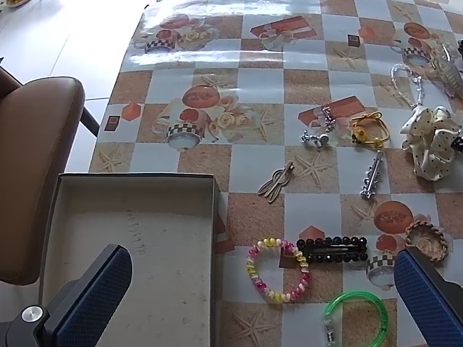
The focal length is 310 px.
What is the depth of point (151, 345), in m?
0.29
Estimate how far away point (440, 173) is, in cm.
36.8
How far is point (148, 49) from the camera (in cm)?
47.6
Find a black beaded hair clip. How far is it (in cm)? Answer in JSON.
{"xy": [333, 249], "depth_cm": 33.5}
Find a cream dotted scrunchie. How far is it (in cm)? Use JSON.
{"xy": [431, 148], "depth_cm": 36.9}
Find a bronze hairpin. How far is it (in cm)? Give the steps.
Pixel: (276, 184)
Edges: (265, 197), (291, 160)
Apparent size = √((291 − 265)² + (197 − 160)²) = 45 px
Physical size ≈ 5.4 cm
Distance from the camera = focal length × physical size / apparent size = 310 × 5.4 / 45 = 37.2 cm
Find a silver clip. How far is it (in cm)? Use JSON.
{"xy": [372, 175], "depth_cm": 37.1}
